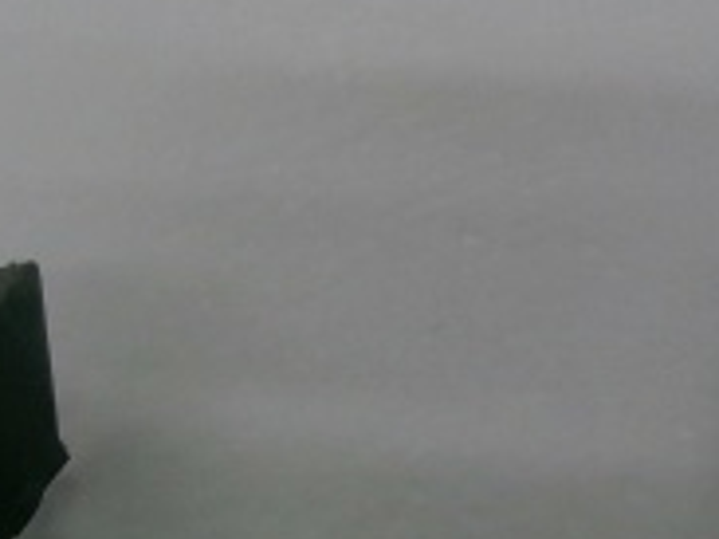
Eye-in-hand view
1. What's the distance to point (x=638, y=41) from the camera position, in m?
0.140 metres or so.
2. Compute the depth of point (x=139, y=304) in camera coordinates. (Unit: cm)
About 11.3 centimetres.
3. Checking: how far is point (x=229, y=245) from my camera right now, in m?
Point (x=229, y=245) sits about 0.125 metres away.
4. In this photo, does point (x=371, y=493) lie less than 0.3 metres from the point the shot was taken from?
Yes
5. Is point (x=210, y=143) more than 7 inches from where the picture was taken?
No
